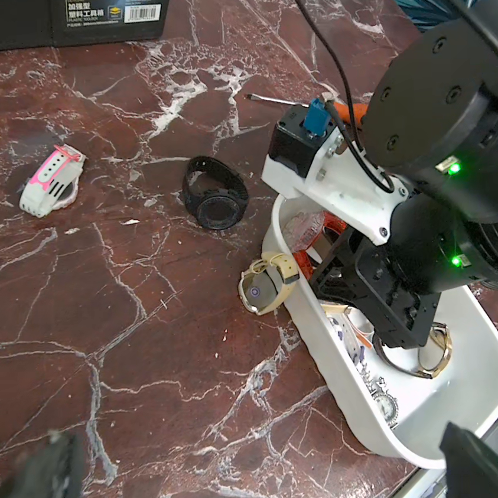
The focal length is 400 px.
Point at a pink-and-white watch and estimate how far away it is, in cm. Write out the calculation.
Location: (49, 181)
Endpoints: (32, 215), (81, 153)
Apparent size = sqrt((81 - 32)**2 + (215 - 153)**2) = 79 px
Actual size ~ 6.3 cm
Distance = focal length * actual size / apparent size = 400 * 6.3 / 79 = 31.9 cm
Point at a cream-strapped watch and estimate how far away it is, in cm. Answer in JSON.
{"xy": [266, 283], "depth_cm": 33.3}
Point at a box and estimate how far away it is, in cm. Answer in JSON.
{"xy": [487, 422], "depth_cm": 32.2}
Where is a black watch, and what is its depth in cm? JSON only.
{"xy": [217, 196], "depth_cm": 35.9}
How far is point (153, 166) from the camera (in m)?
0.403
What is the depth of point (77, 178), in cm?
35.6
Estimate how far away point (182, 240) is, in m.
0.374
